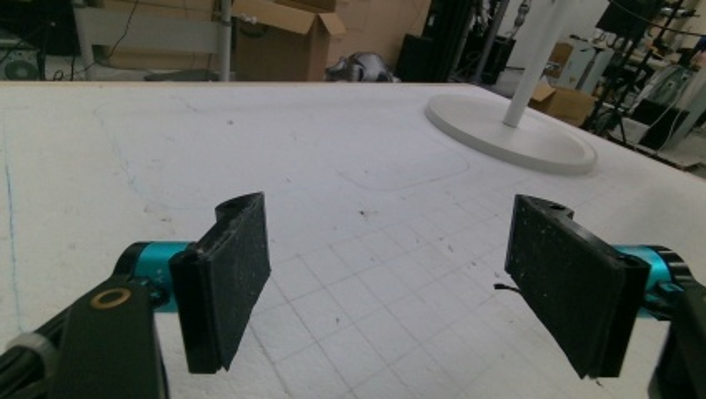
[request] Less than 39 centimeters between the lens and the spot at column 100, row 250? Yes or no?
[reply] Yes.
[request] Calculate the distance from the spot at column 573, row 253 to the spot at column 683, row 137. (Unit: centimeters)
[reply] ~395.9 centimeters.
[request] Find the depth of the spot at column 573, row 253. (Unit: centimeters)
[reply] ~7.5 centimeters.
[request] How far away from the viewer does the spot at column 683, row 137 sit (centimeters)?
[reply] ~294.1 centimeters.
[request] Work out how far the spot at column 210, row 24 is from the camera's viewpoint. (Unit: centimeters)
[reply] ~171.5 centimeters.
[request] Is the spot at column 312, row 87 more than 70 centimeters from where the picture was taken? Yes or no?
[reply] No.
